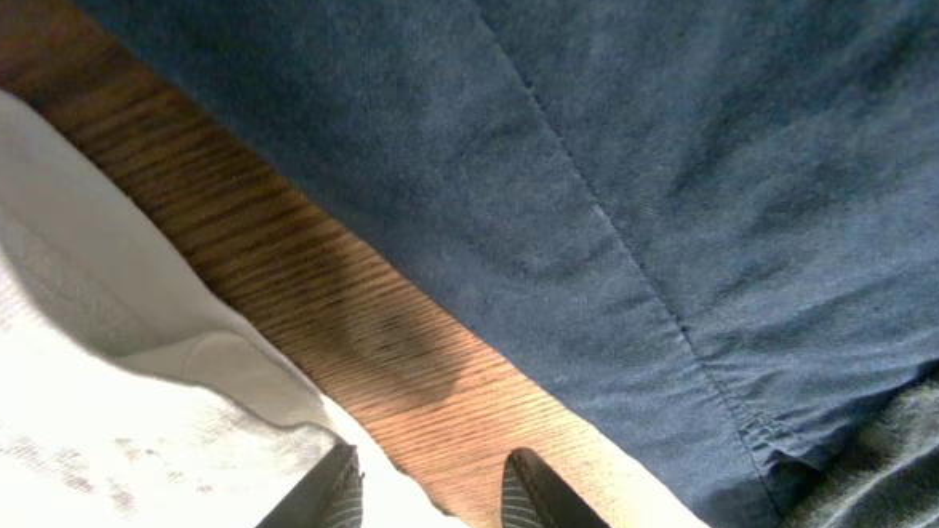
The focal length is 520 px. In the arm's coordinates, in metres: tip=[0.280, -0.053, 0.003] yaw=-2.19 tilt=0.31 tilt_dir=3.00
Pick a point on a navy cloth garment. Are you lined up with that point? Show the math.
Navy cloth garment: pixel (639, 170)
Where the gripper would land: (419, 408)
Gap right in the image: about 0.026 m
Gap up in the image: about 0.058 m
Image right, in the arm's axes = (cos(yaw), sin(yaw)) = (cos(-2.19), sin(-2.19)) = (-0.580, -0.814)
Image up, in the arm's axes = (-sin(yaw), cos(yaw)) = (0.814, -0.580)
Move = gap right * image right + gap up * image up = 0.026 * (-0.580, -0.814) + 0.058 * (0.814, -0.580) = (0.032, -0.055) m
New position = tip + move = (0.280, -0.053) + (0.032, -0.055) = (0.312, -0.108) m
Length of the move = sqrt(0.032^2 + (-0.055)^2) = 0.064 m
Lined up (within 0.02 m)? 0.064 >= 0.02, so no
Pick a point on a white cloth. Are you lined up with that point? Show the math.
White cloth: pixel (106, 468)
Where the gripper would land: (419, 408)
Gap right in the image: about -0.060 m
Gap up in the image: about -0.001 m
Image right, in the arm's axes = (cos(yaw), sin(yaw)) = (cos(-2.19), sin(-2.19)) = (-0.580, -0.814)
Image up, in the arm's axes = (-sin(yaw), cos(yaw)) = (0.814, -0.580)
Move = gap right * image right + gap up * image up = -0.060 * (-0.580, -0.814) + (-0.001) * (0.814, -0.580) = (0.034, 0.049) m
New position = tip + move = (0.280, -0.053) + (0.034, 0.049) = (0.314, -0.004) m
Length of the move = sqrt(0.034^2 + 0.049^2) = 0.060 m
Lined up (within 0.02 m)? 0.060 >= 0.02, so no
